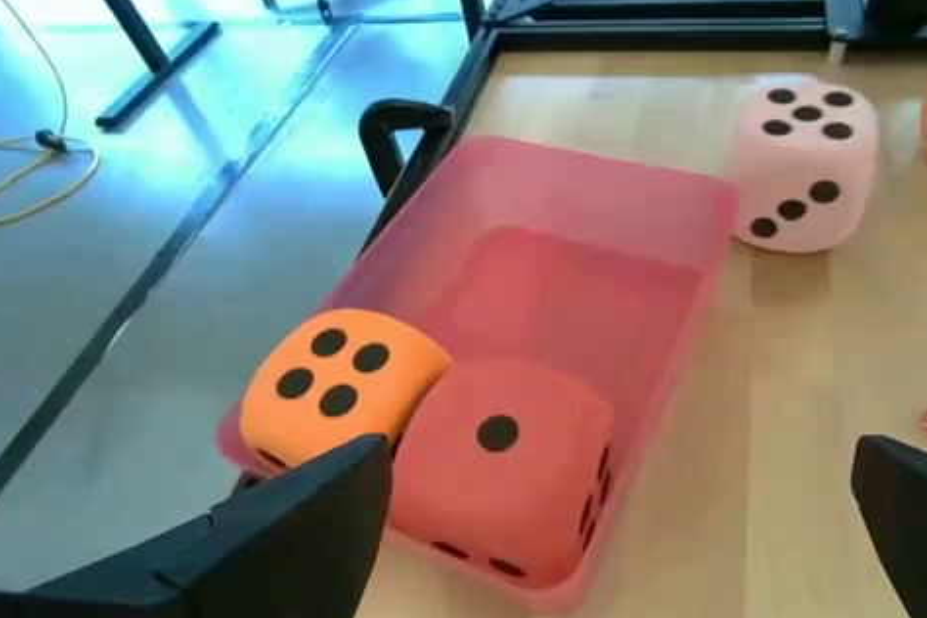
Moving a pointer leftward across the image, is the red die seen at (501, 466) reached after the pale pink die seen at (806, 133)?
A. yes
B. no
A
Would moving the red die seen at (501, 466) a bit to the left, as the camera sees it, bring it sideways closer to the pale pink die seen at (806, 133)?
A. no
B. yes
A
